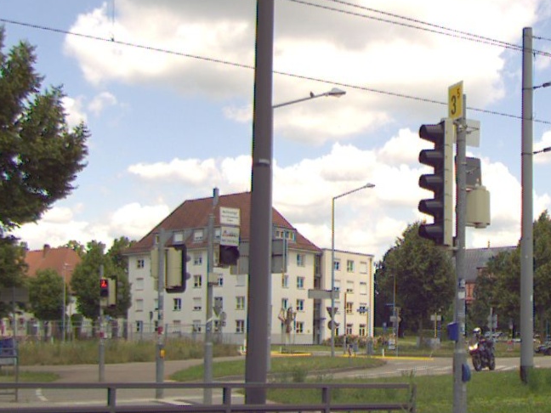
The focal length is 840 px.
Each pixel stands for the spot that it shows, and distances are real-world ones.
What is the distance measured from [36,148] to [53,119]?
222cm

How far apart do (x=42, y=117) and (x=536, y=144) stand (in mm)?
15731

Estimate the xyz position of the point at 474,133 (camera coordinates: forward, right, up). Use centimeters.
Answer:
(995, 238, 83)

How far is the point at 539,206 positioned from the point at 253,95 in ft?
238

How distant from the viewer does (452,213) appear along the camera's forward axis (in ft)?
30.8

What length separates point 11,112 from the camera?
30.4 meters

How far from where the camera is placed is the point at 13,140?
2724 centimetres

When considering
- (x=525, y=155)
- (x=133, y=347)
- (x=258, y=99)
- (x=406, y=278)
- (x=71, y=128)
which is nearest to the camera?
(x=258, y=99)

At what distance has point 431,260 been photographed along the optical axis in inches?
3046

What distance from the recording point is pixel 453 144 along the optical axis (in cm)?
946

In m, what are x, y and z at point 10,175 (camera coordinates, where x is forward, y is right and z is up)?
(29.62, -8.84, 0.91)

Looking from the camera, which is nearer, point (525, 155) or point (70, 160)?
point (525, 155)

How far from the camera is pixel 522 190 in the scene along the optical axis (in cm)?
2076

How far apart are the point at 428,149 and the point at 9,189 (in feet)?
67.6

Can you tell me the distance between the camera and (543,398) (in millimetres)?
14795

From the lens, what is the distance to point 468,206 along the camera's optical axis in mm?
9508

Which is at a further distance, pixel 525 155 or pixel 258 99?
pixel 525 155

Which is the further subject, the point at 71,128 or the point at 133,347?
the point at 133,347

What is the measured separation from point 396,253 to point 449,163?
2674 inches

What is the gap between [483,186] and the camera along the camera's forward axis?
9.64 metres

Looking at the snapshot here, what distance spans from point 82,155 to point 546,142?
46.7ft

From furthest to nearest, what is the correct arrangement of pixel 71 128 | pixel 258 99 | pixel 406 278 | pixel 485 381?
pixel 406 278
pixel 71 128
pixel 485 381
pixel 258 99

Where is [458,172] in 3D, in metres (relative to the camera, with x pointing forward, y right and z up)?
(9.50, 2.10, 0.38)
